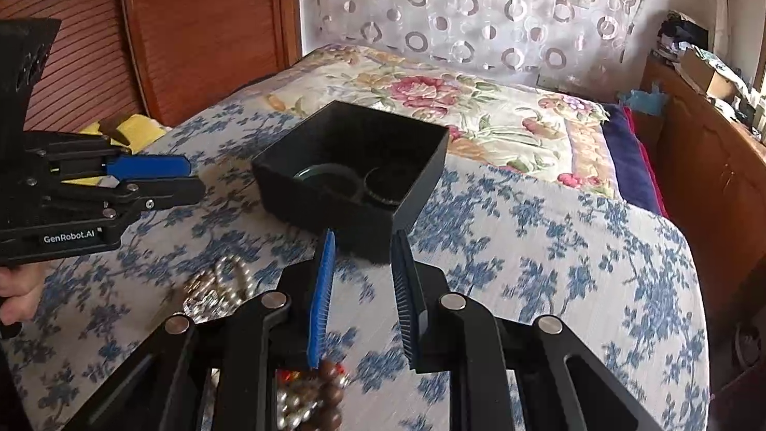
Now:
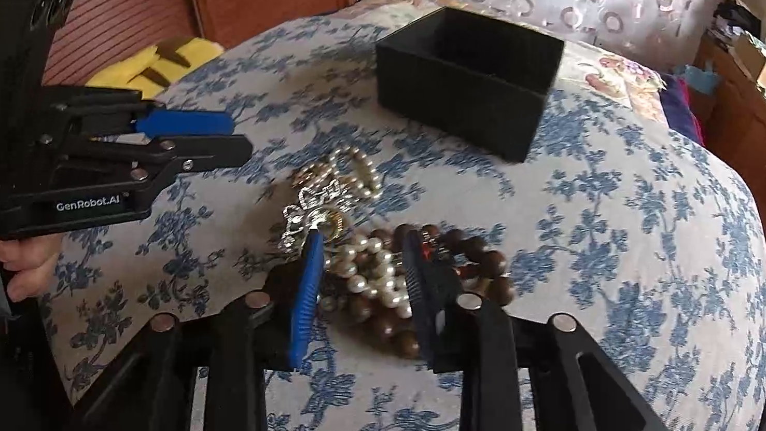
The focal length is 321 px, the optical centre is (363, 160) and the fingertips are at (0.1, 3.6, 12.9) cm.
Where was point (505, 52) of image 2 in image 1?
[396, 142]
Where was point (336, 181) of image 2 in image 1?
[215, 291]
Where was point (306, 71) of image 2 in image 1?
[211, 170]
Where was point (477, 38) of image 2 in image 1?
[363, 131]
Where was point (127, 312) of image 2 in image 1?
[75, 384]
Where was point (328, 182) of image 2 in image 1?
[209, 291]
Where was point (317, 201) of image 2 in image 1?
[200, 308]
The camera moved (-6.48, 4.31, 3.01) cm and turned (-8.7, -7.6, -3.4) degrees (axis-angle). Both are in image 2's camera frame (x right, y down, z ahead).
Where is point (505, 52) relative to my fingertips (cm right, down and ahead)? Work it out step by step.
Same point in image 1: (396, 142)
Lens distortion: too large to triangulate
Depth ≈ 27.3 cm
Right of the camera ≈ 13.7 cm
Down from the camera ≈ -10.5 cm
From the fingertips = (right, down, depth) - fingertips = (13.7, -10.5, 27.3) - (0.1, 3.6, 12.9) = (13.6, -14.1, 14.4) cm
Between the fingers? no
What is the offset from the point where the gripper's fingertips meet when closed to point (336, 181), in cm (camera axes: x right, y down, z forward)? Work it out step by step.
Same point in image 1: (215, 291)
Lens distortion: too large to triangulate
Depth ≈ 18.7 cm
Right of the camera = (x - centre x) * depth / focal length = (336 - 363) * 18.7 / 321 = -1.6 cm
Down from the camera = (y - centre y) * depth / focal length = (181 - 160) * 18.7 / 321 = 1.2 cm
From the fingertips = (right, down, depth) - fingertips = (-1.6, 1.2, 18.7) - (0.1, 3.6, 12.9) = (-1.7, -2.4, 5.8) cm
Between the fingers? no
